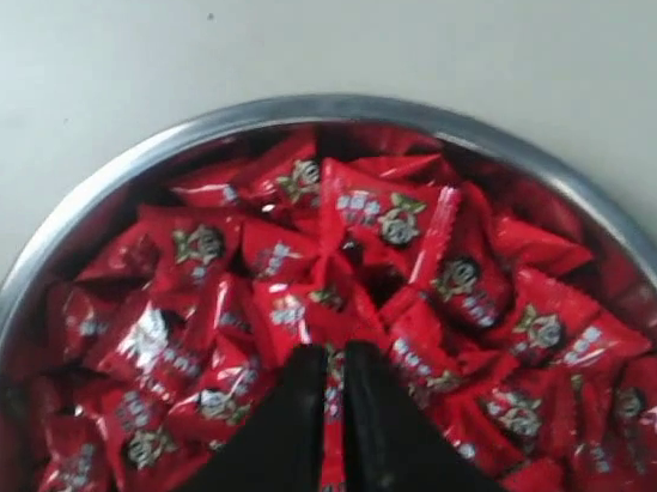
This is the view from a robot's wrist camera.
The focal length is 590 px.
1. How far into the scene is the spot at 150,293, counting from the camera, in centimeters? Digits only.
20.3
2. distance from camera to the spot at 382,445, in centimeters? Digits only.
8.0
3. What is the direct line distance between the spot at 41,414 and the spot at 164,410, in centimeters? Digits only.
4.1
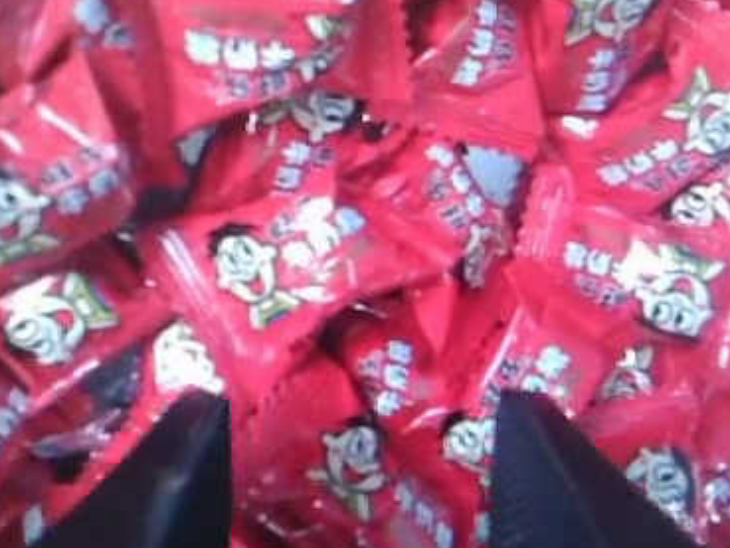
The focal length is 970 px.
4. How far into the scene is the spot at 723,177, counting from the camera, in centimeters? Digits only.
16.7
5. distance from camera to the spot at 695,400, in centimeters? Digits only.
17.1
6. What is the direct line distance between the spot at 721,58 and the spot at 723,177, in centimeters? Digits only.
2.0
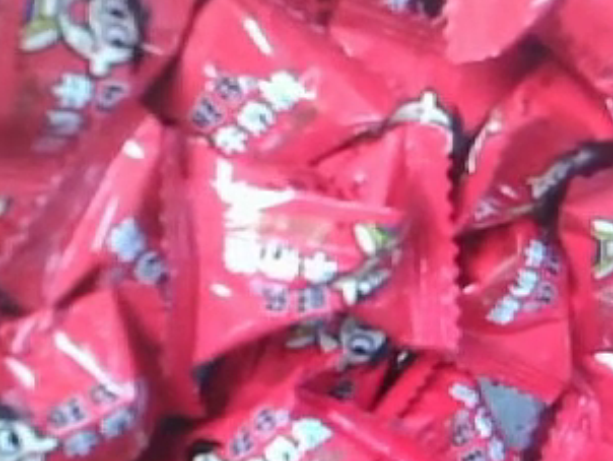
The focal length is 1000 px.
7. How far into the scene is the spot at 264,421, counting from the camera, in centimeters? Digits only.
13.4
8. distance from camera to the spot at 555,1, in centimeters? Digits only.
12.0
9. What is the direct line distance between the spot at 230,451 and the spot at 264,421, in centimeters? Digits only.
0.7
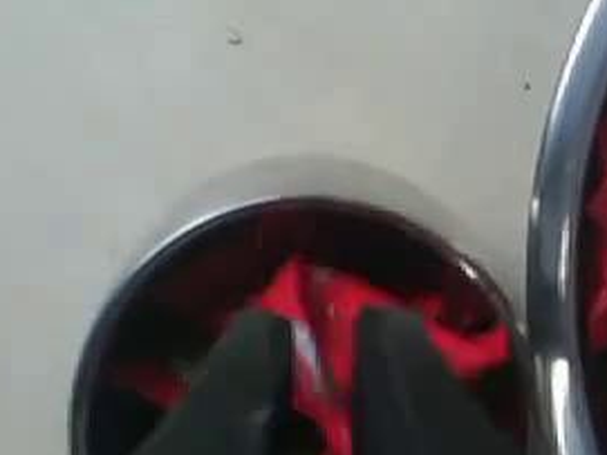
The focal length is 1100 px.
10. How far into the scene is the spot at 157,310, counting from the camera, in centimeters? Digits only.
17.1
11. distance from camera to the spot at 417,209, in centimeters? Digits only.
23.6
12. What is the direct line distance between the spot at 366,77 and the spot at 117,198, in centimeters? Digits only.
5.9
